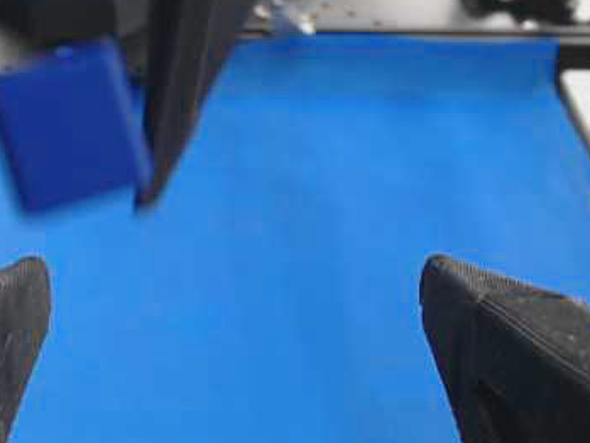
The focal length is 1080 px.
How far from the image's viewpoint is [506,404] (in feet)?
0.460

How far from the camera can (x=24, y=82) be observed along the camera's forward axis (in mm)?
215

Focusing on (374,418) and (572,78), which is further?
(572,78)

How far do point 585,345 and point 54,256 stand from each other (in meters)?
0.471

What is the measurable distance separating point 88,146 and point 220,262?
0.355m

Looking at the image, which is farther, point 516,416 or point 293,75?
point 293,75

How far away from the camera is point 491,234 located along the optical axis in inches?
24.15

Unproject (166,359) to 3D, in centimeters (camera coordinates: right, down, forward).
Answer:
(-6.3, 6.7, 52.2)

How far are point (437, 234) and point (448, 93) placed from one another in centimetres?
13.2

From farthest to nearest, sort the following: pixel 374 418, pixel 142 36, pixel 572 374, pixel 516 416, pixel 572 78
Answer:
pixel 572 78
pixel 142 36
pixel 374 418
pixel 516 416
pixel 572 374

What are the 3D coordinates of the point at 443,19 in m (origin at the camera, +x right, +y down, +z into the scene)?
(0.105, -0.143, 0.773)

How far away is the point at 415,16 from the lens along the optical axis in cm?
77.3

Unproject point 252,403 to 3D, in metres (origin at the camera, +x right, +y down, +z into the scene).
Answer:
(-0.020, 0.086, 0.509)

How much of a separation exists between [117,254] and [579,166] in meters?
0.288

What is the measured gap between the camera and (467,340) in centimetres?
14.4

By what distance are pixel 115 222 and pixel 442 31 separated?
0.933 ft

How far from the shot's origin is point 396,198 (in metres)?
0.626

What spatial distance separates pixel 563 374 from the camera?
0.111 metres

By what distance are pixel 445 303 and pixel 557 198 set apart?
1.663ft

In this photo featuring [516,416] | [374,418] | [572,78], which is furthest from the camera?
[572,78]

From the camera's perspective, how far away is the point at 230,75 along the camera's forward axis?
682 mm

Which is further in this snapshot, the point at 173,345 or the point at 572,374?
the point at 173,345

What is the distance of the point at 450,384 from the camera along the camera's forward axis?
15.4cm
